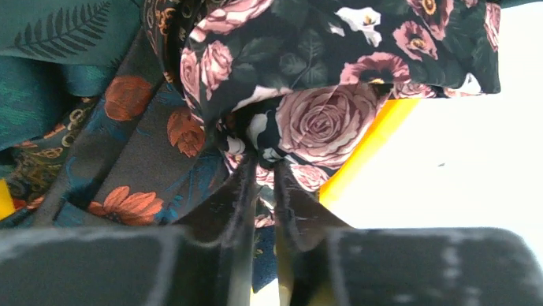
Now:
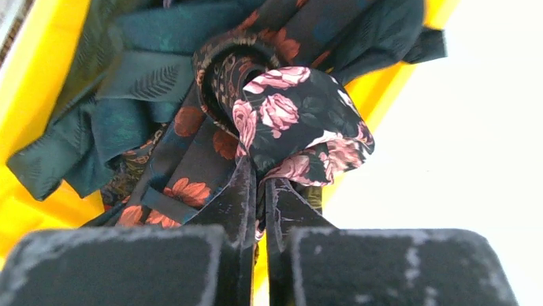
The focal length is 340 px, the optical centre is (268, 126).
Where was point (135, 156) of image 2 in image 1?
[37, 149]
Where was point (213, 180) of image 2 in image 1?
[167, 188]
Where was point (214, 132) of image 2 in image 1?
[169, 116]
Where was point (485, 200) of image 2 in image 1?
[499, 200]
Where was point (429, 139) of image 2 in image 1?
[451, 127]
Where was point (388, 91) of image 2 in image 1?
hidden
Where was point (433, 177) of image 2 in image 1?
[446, 172]
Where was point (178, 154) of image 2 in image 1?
[110, 147]
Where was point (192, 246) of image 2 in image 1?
on the gripper
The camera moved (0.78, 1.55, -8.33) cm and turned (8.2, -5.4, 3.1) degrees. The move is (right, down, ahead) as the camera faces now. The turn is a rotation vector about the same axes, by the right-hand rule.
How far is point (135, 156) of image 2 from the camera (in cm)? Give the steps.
Match in image 1: (37, 149)
Lens distortion: small
Corrected for the turn = (37, 149) rotated by (-8.2, 5.4, -3.1) degrees = (80, 207)
Shift in x = 80 − 135 = -55 px
Pixels from centre = 80 − 268 = -188 px
Depth = (focal length × move right − pixels from centre × move ahead) / shift = (340 × 0.78 − (-188) × (-8.33)) / (-55) = (265.2 − 1566.04) / (-55) = -1300.84 / (-55) = 23.7 cm
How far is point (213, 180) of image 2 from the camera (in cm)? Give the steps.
Match in image 1: (167, 188)
Lens distortion: small
Corrected for the turn = (167, 188) rotated by (-8.2, 5.4, -3.1) degrees = (203, 243)
Shift in y = 243 − 180 = 63 px
Pixels from centre = 243 − 126 = 117 px
Depth = (focal length × move down − pixels from centre × move ahead) / shift = (340 × 1.55 − 117 × (-8.33)) / 63 = (527 − (-974.61)) / 63 = 1501.61 / 63 = 23.8 cm
